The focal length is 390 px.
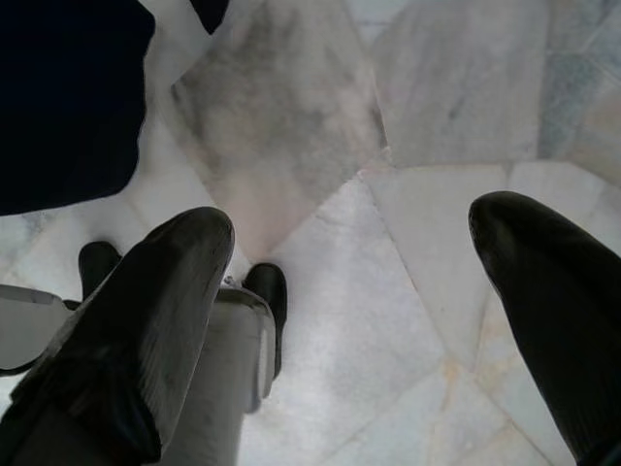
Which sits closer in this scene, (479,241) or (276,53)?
(479,241)

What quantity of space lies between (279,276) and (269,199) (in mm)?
124

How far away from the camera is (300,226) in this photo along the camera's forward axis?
634mm

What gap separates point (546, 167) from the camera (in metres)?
0.617

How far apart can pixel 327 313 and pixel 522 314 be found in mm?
573

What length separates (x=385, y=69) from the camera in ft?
2.017

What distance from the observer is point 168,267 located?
69mm

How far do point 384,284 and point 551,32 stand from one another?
0.471 metres

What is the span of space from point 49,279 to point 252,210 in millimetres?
362

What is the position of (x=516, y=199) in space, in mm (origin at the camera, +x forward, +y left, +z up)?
(91, -48, 7)

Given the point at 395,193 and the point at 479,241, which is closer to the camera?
the point at 479,241

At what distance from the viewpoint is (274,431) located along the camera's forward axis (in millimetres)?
659

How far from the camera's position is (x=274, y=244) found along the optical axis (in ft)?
2.092

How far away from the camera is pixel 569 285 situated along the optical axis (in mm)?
67

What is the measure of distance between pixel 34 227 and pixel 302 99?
487mm

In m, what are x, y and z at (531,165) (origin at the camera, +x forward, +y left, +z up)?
(0.618, -0.348, 0.099)

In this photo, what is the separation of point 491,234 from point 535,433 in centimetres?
73.3

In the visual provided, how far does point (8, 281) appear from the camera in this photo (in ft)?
2.134

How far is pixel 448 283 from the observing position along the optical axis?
632mm

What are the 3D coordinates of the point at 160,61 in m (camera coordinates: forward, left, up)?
(0.622, 0.242, 0.266)
